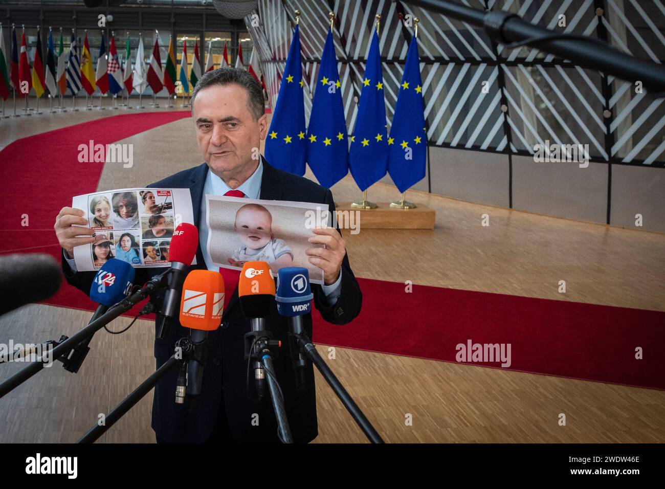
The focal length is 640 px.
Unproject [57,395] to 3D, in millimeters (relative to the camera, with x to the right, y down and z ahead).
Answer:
(-1828, 1000, 4242)

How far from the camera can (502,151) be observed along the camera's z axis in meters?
11.6

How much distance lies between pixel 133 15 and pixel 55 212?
1154 inches

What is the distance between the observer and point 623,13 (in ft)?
30.6

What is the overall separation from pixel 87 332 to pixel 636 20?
1000cm

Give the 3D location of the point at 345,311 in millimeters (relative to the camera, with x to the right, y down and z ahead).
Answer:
(42, 216, 2055)

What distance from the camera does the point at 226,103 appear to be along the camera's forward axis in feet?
6.56

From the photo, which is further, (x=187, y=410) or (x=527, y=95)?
(x=527, y=95)

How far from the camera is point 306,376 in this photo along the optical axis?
203 cm

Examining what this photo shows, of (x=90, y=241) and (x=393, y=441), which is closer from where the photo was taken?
(x=90, y=241)

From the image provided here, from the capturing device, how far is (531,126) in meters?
11.1

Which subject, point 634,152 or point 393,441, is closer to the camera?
point 393,441

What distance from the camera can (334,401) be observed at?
4285mm

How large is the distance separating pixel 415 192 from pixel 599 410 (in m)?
9.29

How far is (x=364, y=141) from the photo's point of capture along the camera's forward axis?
31.9 feet

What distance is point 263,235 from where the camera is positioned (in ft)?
5.83

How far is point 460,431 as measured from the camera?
3.96 metres

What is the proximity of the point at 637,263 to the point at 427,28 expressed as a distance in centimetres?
609

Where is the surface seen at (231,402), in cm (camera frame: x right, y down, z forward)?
(-33, 51, 206)

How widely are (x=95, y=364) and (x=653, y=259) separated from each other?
23.2 feet

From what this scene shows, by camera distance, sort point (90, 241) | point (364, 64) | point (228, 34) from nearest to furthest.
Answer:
point (90, 241)
point (364, 64)
point (228, 34)

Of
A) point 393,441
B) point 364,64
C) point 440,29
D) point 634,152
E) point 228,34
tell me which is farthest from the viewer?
point 228,34

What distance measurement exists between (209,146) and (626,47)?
30.6 ft
